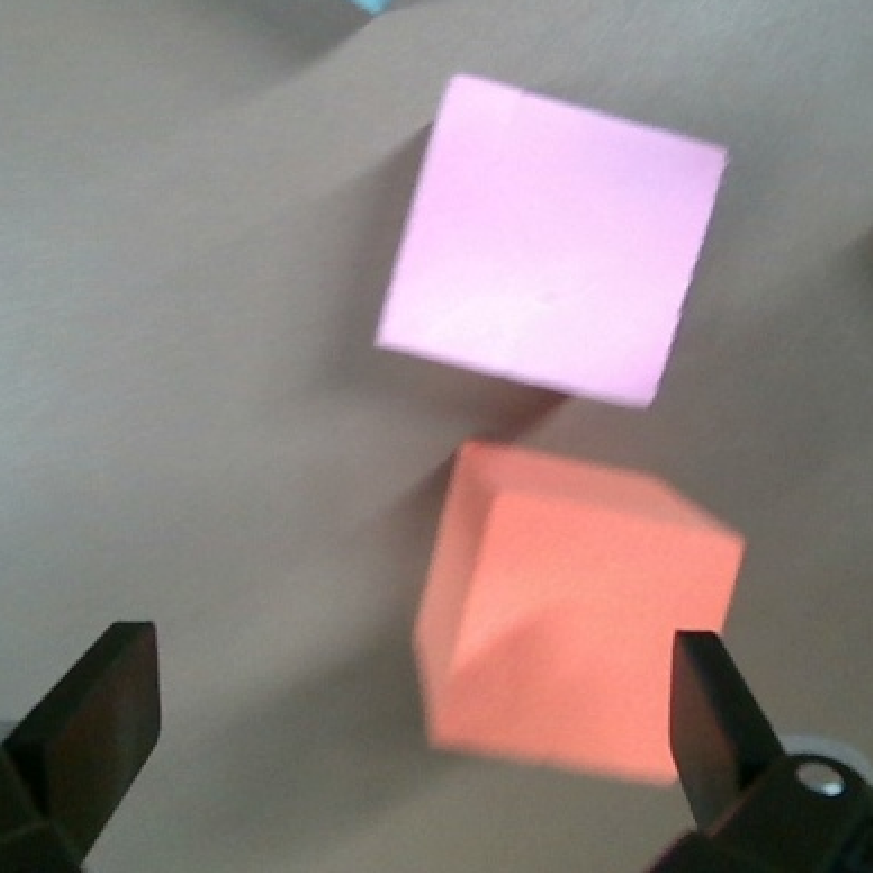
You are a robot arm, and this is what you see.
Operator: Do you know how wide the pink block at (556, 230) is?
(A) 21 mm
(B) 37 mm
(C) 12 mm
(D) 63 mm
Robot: (D) 63 mm
